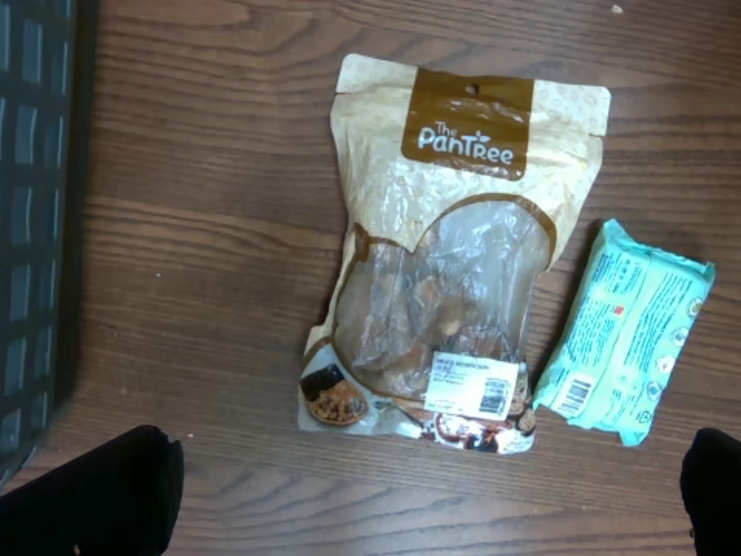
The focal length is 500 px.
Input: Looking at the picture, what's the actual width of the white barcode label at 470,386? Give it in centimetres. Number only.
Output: 4.9
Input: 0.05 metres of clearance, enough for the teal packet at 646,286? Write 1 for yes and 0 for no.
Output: 0
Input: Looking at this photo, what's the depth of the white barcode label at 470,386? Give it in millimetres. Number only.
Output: 289
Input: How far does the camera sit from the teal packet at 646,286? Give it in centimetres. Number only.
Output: 29.2
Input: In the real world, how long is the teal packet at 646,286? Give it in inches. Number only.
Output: 4.6
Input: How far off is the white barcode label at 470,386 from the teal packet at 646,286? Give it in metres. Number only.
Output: 0.118
